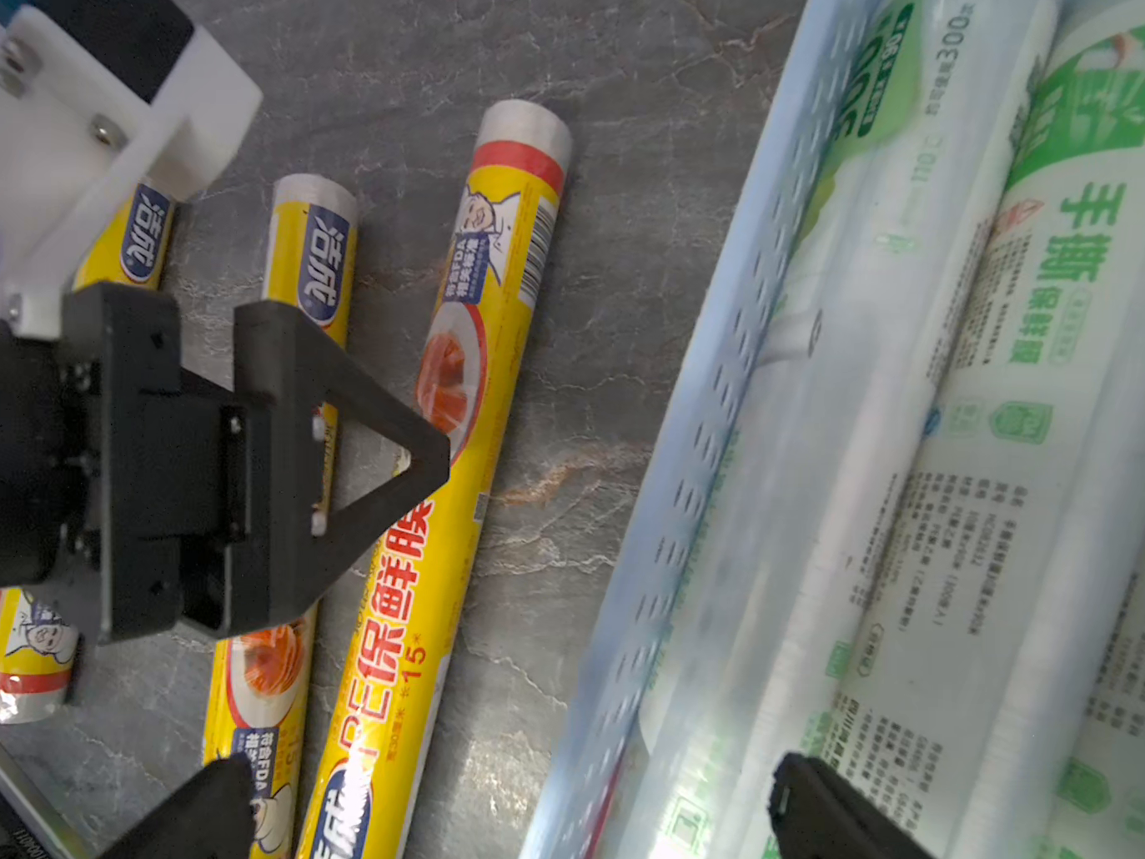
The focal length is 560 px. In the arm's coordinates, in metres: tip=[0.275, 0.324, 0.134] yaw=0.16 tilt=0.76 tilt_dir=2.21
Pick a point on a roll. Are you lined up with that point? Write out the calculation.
Roll: at (368, 776)
Spot straight below the gripper: (582, 740)
Offset right in the image: about -0.093 m
Offset up in the image: about -0.029 m
Image right, in the arm's axes = (cos(yaw), sin(yaw)) = (cos(0.16), sin(0.16)) = (0.987, 0.159)
Image up, in the arm's axes = (-sin(yaw), cos(yaw)) = (-0.159, 0.987)
Move = offset right * image right + offset up * image up = -0.093 * (0.987, 0.159) + (-0.029) * (-0.159, 0.987) = (-0.087, -0.043) m
Goal = tip + move = (0.275, 0.324) + (-0.087, -0.043) = (0.188, 0.281) m
Length of the move = sqrt((-0.087)^2 + (-0.043)^2) = 0.097 m
Lined up (within 0.02 m)? 0.097 >= 0.02, so no
